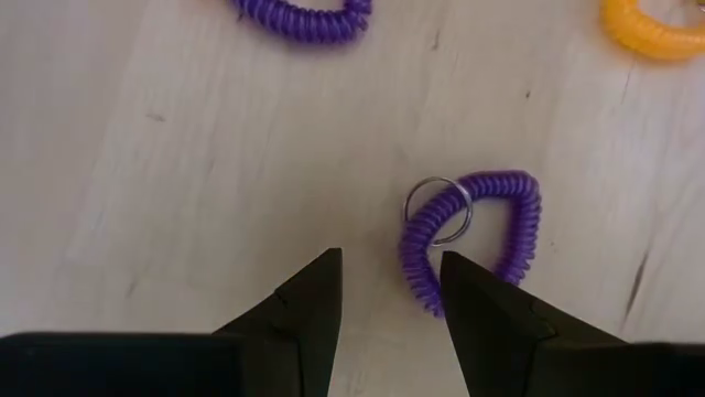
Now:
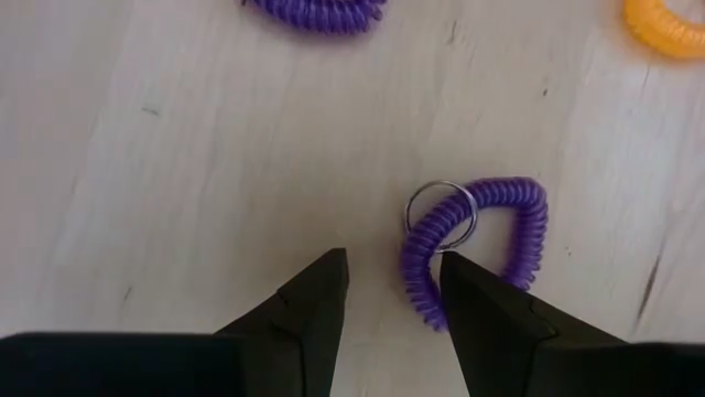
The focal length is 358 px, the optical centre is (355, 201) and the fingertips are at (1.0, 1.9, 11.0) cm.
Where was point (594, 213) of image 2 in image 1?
[580, 210]
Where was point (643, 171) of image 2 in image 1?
[629, 170]
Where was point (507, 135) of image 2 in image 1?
[490, 135]
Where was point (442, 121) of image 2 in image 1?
[428, 123]
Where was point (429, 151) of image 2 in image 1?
[416, 152]
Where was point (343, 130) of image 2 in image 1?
[332, 132]
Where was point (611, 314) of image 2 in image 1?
[597, 307]
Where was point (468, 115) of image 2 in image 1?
[454, 116]
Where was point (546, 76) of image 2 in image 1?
[529, 80]
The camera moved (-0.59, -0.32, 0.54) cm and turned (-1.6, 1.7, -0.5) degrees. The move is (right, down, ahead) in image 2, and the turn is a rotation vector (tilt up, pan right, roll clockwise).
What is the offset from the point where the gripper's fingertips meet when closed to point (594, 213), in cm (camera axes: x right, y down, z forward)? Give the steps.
In image 1: (580, 210)
Lens distortion: small
Without the rotation = (580, 210) rotated by (1.6, -1.7, 0.5) degrees = (565, 202)
Disparity in x = 565 - 594 = -29 px
Pixels from centre = 565 - 355 = 210 px
Depth = (focal length * move right - pixels from centre * move ahead) / disparity = (358 * (-0.59) - 210 * 0.54) / (-29) = (-211.22 - 113.4) / (-29) = -324.62 / (-29) = 11.2 cm
Right of the camera = (x - centre x) * depth / focal length = (594 - 355) * 11.2 / 358 = 7.5 cm
Down from the camera = (y - centre y) * depth / focal length = (213 - 201) * 11.2 / 358 = 0.4 cm
From the fingertips = (right, down, depth) - fingertips = (7.5, 0.4, 11.2) - (1.0, 1.9, 11.0) = (6.5, -1.5, 0.2) cm
Between the fingers? no
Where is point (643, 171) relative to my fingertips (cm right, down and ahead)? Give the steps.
In image 1: (629, 170)
Lens distortion: small
Without the rotation = (629, 170) rotated by (1.6, -1.7, 0.5) degrees = (614, 163)
Disparity in x = 614 - 643 = -29 px
Pixels from centre = 614 - 355 = 259 px
Depth = (focal length * move right - pixels from centre * move ahead) / disparity = (358 * (-0.59) - 259 * 0.54) / (-29) = (-211.22 - 139.86) / (-29) = -351.08 / (-29) = 12.1 cm
Right of the camera: about 9.9 cm
Down from the camera: about -1.0 cm
From the fingertips = (right, down, depth) - fingertips = (9.9, -1.0, 12.1) - (1.0, 1.9, 11.0) = (8.9, -2.9, 1.1) cm
Between the fingers? no
